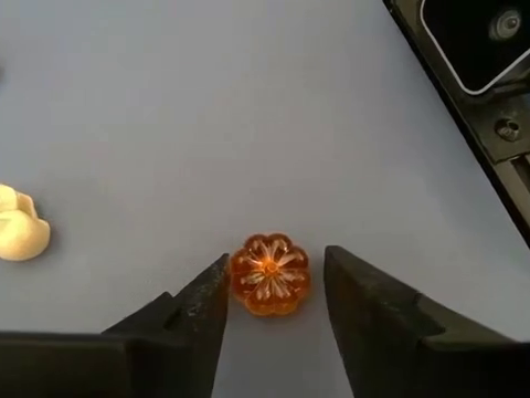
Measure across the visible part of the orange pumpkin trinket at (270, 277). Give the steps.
Actual span ≈ 2.3 cm
Opposite edges: (270, 233), (270, 316)
Apparent span = 316 - 233 = 83 px
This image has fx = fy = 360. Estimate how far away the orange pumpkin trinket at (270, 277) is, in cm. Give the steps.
Distance = focal length × actual span / apparent span = 360 × 2.3 / 83 = 10.0 cm
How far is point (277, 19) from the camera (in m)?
0.14
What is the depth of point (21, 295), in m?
0.11
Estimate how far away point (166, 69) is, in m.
0.14
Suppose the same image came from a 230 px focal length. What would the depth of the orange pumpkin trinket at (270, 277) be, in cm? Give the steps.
Distance = focal length × actual span / apparent span = 230 × 2.3 / 83 = 6.4 cm
